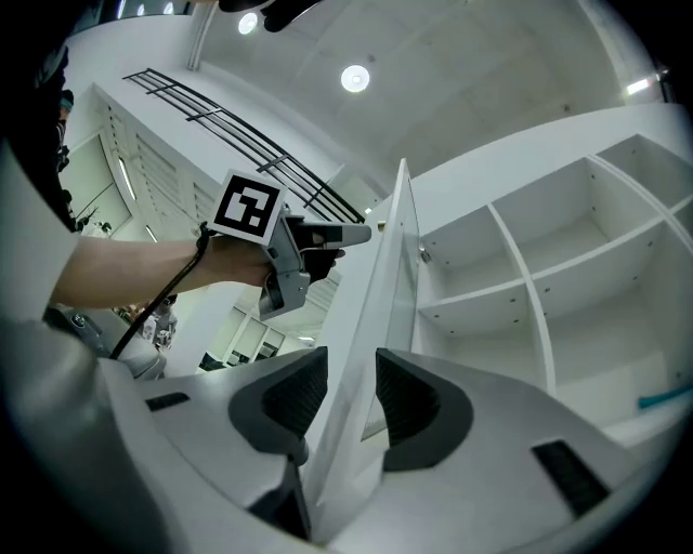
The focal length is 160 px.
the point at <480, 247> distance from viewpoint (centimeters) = 54
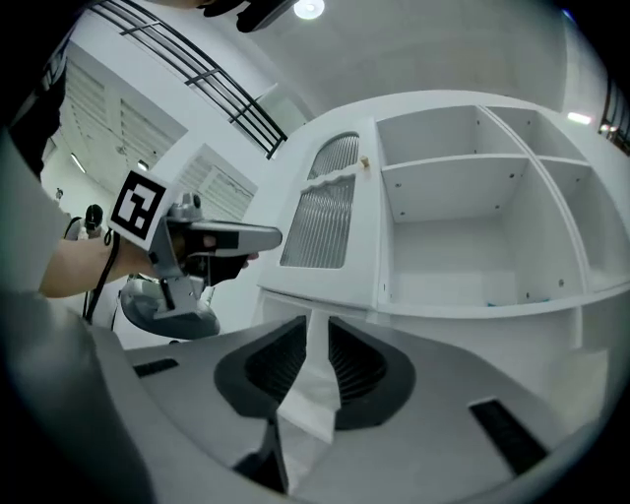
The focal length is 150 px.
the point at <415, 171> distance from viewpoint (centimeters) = 30
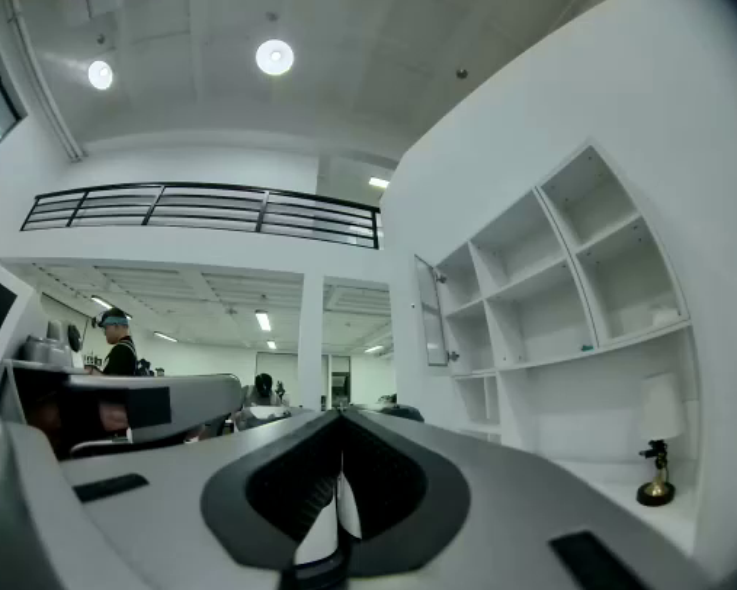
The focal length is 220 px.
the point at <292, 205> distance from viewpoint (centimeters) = 271
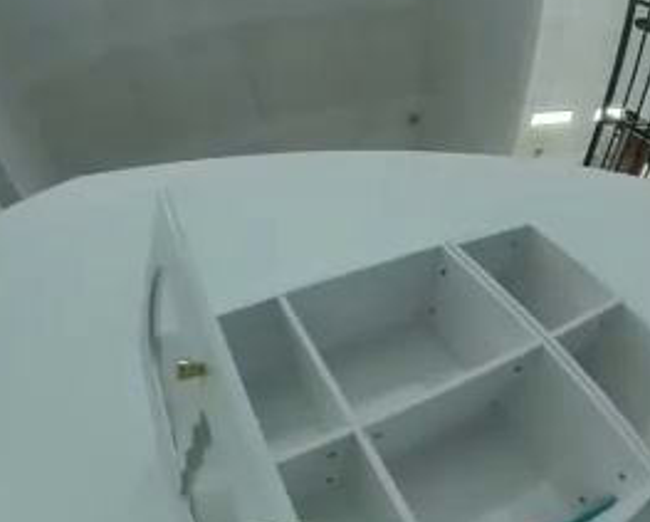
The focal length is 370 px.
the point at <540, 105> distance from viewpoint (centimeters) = 506
